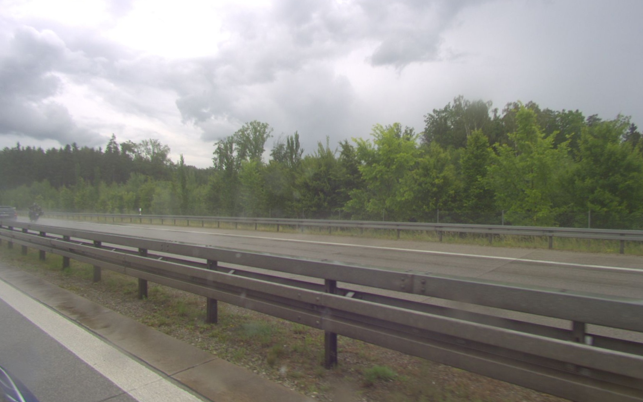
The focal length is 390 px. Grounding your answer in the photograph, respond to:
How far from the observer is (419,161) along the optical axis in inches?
838

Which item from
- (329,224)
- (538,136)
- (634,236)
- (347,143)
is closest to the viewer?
(634,236)

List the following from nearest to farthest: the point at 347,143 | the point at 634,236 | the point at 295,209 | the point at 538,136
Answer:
the point at 634,236 < the point at 538,136 < the point at 347,143 < the point at 295,209

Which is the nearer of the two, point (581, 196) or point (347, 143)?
point (581, 196)

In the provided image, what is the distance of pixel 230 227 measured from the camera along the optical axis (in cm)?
2940

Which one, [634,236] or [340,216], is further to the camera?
[340,216]

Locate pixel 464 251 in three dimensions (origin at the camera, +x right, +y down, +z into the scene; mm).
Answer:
(4804, 1651, 13098)

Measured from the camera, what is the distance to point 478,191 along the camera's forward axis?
1814 centimetres

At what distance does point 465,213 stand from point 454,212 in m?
0.49

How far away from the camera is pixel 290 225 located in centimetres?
2183

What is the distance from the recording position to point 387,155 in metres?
21.0

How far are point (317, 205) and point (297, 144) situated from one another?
5212mm

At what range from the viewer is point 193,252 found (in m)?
13.8

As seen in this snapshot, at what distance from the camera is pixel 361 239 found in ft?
60.0

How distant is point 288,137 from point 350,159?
18.3 feet

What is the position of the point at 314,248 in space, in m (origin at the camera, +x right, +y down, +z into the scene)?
(-0.27, 1.69, 14.47)

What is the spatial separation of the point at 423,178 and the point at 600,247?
8.52 meters

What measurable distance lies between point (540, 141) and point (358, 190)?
10184 mm

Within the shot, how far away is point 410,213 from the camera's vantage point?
19.9 meters

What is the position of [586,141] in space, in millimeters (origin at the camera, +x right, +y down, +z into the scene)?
(10521, -2282, 15358)

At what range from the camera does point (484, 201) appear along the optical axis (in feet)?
59.7

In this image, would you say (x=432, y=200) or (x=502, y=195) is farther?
(x=432, y=200)

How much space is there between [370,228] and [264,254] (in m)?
6.79
